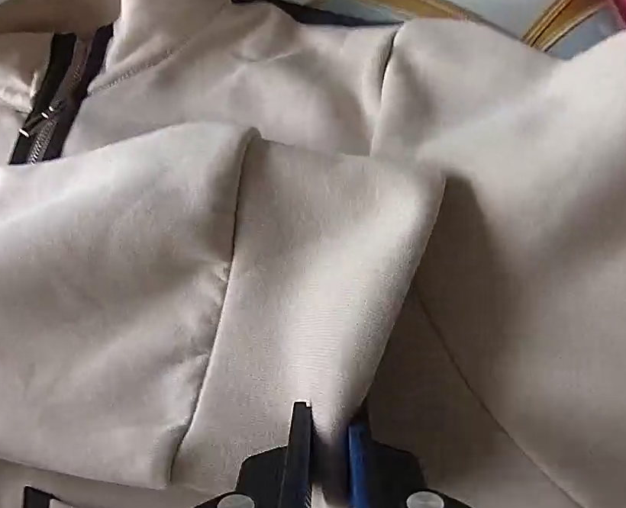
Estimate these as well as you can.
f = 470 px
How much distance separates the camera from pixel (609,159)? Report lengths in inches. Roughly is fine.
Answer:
Its depth is about 5in.
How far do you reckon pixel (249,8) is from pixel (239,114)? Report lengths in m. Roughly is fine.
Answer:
Estimated: 0.08m.
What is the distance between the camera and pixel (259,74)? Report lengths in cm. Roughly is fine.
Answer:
I'd say 22cm.
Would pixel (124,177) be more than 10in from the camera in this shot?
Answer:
Nope
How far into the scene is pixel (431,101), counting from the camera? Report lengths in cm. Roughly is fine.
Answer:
Approximately 17cm.
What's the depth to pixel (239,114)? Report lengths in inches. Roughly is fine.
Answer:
Depth: 8in.
